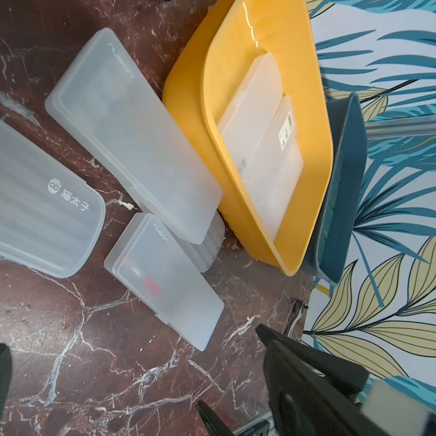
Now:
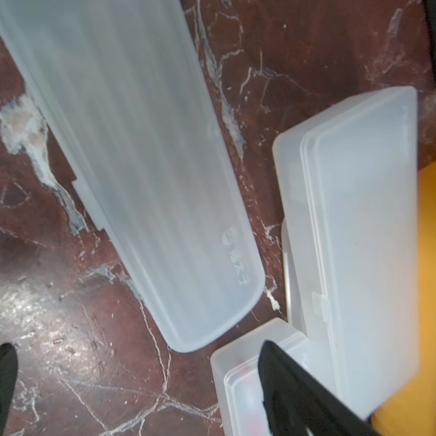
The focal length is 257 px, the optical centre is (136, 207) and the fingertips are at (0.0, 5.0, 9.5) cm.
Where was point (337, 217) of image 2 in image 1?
[110, 135]
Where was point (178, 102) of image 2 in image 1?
out of view
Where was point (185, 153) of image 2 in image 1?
out of view
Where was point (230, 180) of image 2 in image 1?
[34, 147]
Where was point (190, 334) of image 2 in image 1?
[72, 261]
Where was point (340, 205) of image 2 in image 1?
[107, 126]
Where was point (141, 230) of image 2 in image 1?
out of view
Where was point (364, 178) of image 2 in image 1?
[112, 101]
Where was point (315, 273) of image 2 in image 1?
[121, 175]
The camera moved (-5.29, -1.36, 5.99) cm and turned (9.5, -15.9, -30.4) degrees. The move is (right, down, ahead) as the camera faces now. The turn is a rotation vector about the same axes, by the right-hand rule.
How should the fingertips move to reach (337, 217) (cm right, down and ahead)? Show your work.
In image 1: (110, 135)
Lens distortion: small
With the camera's turn undone = (110, 135) rotated by (-9.5, 15.9, 30.4) degrees = (208, 192)
Shift in x = 208 - 337 = -129 px
Pixels from centre = 208 - 136 = 72 px
Depth = (focal length * move right - pixels from centre * move ahead) / shift = (257 * (-5.29) - 72 * 5.99) / (-129) = (-1359.53 - 431.28) / (-129) = -1790.81 / (-129) = 13.9 cm
Right of the camera = (x - centre x) * depth / focal length = (337 - 136) * 13.9 / 257 = 10.9 cm
Down from the camera = (y - centre y) * depth / focal length = (217 - 207) * 13.9 / 257 = 0.5 cm
Offset = (right, down, depth) - fingertips = (10.9, 0.5, 13.9) - (0.0, 5.0, 9.5) = (10.9, -4.5, 4.4) cm
Between the fingers? no
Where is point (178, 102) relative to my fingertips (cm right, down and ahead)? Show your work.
In image 1: out of view, so can't triangulate
Depth ~ 13.1 cm
Right of the camera ~ 2.1 cm
Down from the camera ~ -5.0 cm
Offset = (right, down, depth) - fingertips = (2.1, -5.0, 13.1) - (0.0, 5.0, 9.5) = (2.1, -10.0, 3.6) cm
Between the fingers? no
